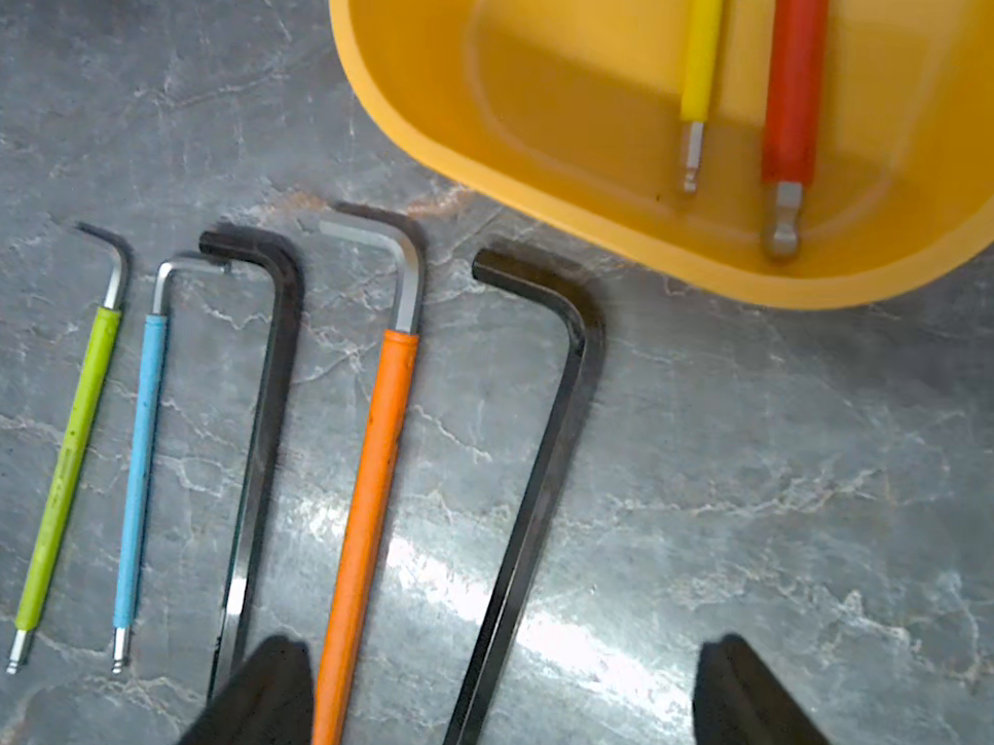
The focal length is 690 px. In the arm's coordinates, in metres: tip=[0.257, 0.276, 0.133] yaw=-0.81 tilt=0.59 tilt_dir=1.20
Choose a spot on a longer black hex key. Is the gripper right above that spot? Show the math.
Longer black hex key: at (524, 521)
Going straight down, the gripper lands at: (602, 494)
Error right in the image ~ -0.023 m
Error up in the image ~ -0.007 m
Image right, in the arm's axes = (cos(yaw), sin(yaw)) = (cos(-0.81), sin(-0.81)) = (0.689, -0.724)
Image up, in the arm's axes = (-sin(yaw), cos(yaw)) = (0.724, 0.689)
Move = error right * image right + error up * image up = -0.023 * (0.689, -0.724) + (-0.007) * (0.724, 0.689) = (-0.021, 0.012) m
New position = tip + move = (0.257, 0.276) + (-0.021, 0.012) = (0.236, 0.288) m
Length of the move = sqrt((-0.021)**2 + 0.012**2) = 0.024 m
Lined up (within 0.02 m)? 0.024 >= 0.02, so no
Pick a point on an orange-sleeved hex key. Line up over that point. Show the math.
Orange-sleeved hex key: at (368, 521)
Going straight down, the gripper lands at: (602, 494)
Error right in the image ~ -0.075 m
Error up in the image ~ -0.010 m
Image right, in the arm's axes = (cos(yaw), sin(yaw)) = (cos(-0.81), sin(-0.81)) = (0.689, -0.724)
Image up, in the arm's axes = (-sin(yaw), cos(yaw)) = (0.724, 0.689)
Move = error right * image right + error up * image up = -0.075 * (0.689, -0.724) + (-0.010) * (0.724, 0.689) = (-0.059, 0.047) m
New position = tip + move = (0.257, 0.276) + (-0.059, 0.047) = (0.198, 0.323) m
Length of the move = sqrt((-0.059)**2 + 0.047**2) = 0.075 m
Lined up before the move (within 0.02 m)? 0.075 >= 0.02, so no
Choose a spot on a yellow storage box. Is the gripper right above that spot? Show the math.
Yellow storage box: at (411, 7)
Going straight down, the gripper lands at: (602, 494)
Error right in the image ~ -0.048 m
Error up in the image ~ 0.131 m
Image right, in the arm's axes = (cos(yaw), sin(yaw)) = (cos(-0.81), sin(-0.81)) = (0.689, -0.724)
Image up, in the arm's axes = (-sin(yaw), cos(yaw)) = (0.724, 0.689)
Move = error right * image right + error up * image up = -0.048 * (0.689, -0.724) + 0.131 * (0.724, 0.689) = (0.062, 0.125) m
New position = tip + move = (0.257, 0.276) + (0.062, 0.125) = (0.319, 0.401) m
Length of the move = sqrt(0.062**2 + 0.125**2) = 0.140 m
Lined up (within 0.02 m)? 0.140 >= 0.02, so no
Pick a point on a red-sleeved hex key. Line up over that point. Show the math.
Red-sleeved hex key: at (802, 7)
Going straight down, the gripper lands at: (602, 494)
Error right in the image ~ 0.057 m
Error up in the image ~ 0.131 m
Image right, in the arm's axes = (cos(yaw), sin(yaw)) = (cos(-0.81), sin(-0.81)) = (0.689, -0.724)
Image up, in the arm's axes = (-sin(yaw), cos(yaw)) = (0.724, 0.689)
Move = error right * image right + error up * image up = 0.057 * (0.689, -0.724) + 0.131 * (0.724, 0.689) = (0.134, 0.049) m
New position = tip + move = (0.257, 0.276) + (0.134, 0.049) = (0.391, 0.325) m
Length of the move = sqrt(0.134**2 + 0.049**2) = 0.143 m
Lined up before the move (within 0.02 m)? 0.143 >= 0.02, so no
